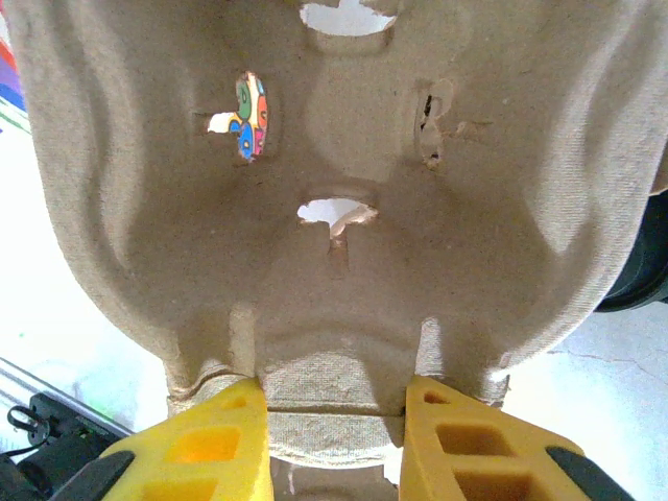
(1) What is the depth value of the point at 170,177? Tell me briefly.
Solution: It's about 86 millimetres away.
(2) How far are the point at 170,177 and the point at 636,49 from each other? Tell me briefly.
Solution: That's roughly 85 millimetres.
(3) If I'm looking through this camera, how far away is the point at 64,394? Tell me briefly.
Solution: It's 479 millimetres away.
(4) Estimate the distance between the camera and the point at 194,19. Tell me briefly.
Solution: It's about 85 millimetres away.
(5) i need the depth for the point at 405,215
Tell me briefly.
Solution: The depth is 112 millimetres.
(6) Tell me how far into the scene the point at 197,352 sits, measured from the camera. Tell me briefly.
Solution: About 89 millimetres.
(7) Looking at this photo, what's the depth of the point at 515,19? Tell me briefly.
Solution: 76 millimetres from the camera.
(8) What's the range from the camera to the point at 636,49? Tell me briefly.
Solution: The camera is 62 millimetres from the point at 636,49.
